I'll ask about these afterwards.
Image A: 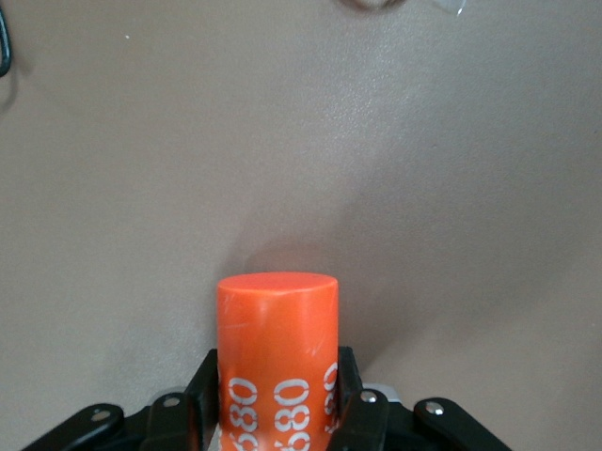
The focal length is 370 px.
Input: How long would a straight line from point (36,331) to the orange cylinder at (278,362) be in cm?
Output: about 12.4 cm
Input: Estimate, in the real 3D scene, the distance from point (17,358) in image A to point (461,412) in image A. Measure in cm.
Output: about 18.6 cm
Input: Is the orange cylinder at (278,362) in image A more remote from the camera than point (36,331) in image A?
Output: nope
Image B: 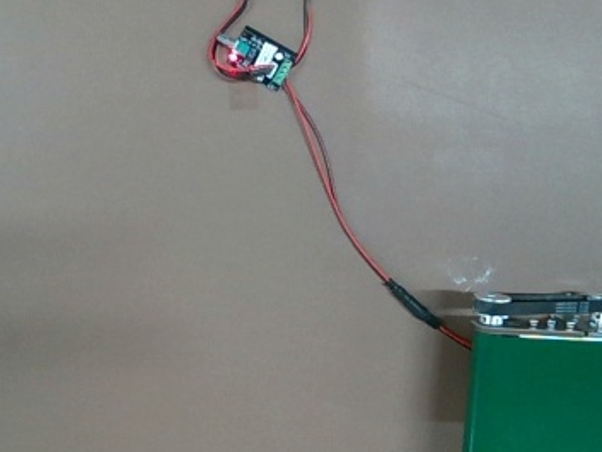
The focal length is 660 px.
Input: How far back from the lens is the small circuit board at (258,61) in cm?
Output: about 53.7 cm
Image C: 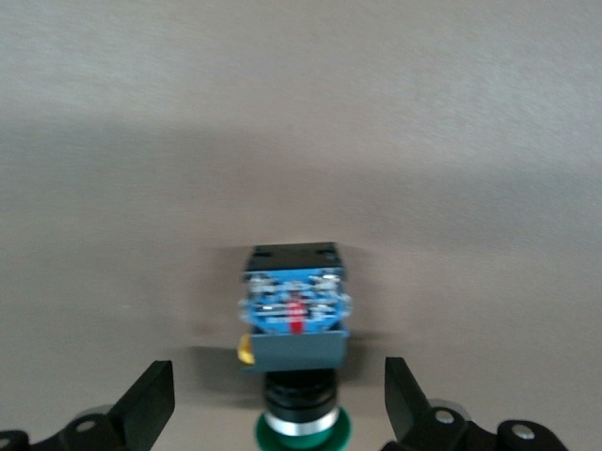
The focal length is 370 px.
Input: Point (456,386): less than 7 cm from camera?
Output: nope
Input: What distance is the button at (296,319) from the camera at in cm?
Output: about 12.2 cm
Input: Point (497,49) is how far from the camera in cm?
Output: about 12.6 cm
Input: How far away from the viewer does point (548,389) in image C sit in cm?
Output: about 16.4 cm
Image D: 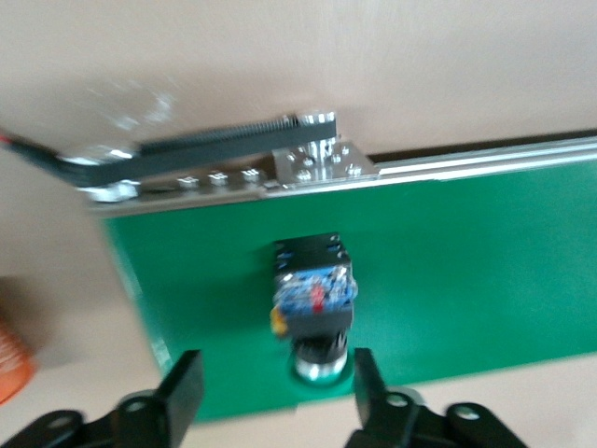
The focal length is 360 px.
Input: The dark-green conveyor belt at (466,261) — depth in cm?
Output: about 19.9 cm
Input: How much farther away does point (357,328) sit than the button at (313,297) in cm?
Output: about 4.6 cm
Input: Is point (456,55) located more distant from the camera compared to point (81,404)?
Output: nope
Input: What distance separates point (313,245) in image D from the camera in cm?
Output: about 17.4 cm
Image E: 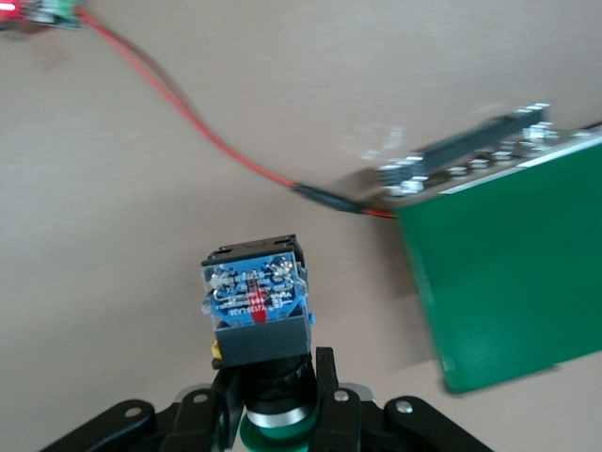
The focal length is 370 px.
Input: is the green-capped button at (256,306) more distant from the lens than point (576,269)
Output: nope
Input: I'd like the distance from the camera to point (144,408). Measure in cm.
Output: about 11.0 cm
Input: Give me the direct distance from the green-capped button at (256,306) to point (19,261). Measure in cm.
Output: about 28.3 cm
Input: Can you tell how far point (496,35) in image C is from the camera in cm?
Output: about 12.5 cm
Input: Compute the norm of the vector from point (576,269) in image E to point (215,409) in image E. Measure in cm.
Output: about 24.4 cm
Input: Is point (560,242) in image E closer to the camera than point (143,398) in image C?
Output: nope
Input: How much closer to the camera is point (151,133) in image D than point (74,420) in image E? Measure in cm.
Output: 13.2 cm
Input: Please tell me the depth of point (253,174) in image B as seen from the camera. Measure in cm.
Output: about 55.8 cm
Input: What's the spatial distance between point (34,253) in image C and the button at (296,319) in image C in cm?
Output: about 10.7 cm
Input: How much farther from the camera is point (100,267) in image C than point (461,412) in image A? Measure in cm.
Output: 3.9 cm
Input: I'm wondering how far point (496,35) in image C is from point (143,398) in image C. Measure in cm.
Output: about 17.4 cm
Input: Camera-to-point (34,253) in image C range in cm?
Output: about 14.2 cm
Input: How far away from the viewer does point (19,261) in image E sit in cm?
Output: about 30.0 cm
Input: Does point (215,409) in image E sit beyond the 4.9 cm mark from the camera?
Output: yep
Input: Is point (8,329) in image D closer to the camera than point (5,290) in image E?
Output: yep
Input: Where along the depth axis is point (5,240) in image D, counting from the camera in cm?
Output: about 23.1 cm
